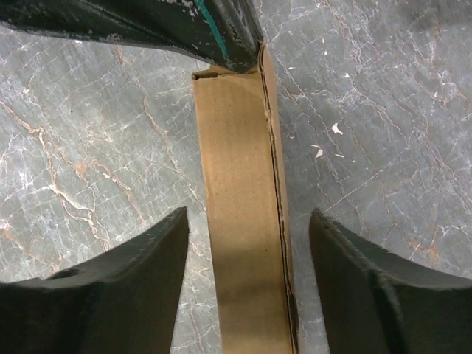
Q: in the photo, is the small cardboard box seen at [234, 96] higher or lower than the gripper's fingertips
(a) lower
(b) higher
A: (b) higher
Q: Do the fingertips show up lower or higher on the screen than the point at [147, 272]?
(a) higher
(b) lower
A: (a) higher
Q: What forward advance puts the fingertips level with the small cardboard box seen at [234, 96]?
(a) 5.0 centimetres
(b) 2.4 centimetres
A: (b) 2.4 centimetres
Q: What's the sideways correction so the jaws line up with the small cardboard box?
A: 0.5 centimetres left
